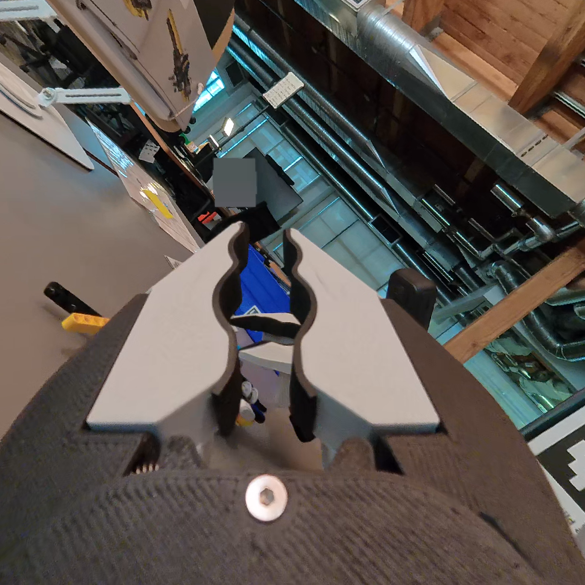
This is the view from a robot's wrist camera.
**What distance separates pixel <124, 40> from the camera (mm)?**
Around 319 millimeters

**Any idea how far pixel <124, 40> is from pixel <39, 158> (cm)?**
Around 15.5 centimeters

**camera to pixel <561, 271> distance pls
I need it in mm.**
Around 2857 millimeters

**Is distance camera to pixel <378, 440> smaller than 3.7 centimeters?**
No

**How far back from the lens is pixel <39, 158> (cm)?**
Around 34.6 centimeters

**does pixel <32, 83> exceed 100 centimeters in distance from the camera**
No

